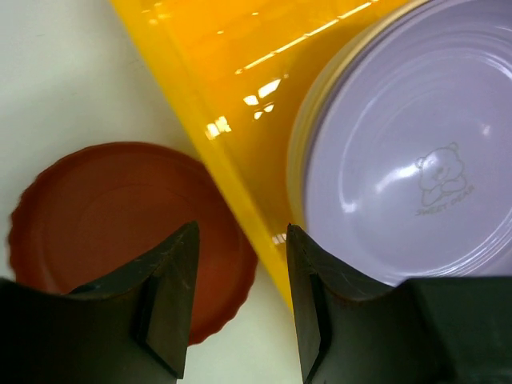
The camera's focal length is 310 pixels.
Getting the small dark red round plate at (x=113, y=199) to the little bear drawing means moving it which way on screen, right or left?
Right.
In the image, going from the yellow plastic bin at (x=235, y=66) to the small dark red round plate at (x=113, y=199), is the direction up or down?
Down.
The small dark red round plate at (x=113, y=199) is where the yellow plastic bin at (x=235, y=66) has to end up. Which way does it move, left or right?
Left.
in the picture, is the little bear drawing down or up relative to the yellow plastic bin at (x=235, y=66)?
Down.
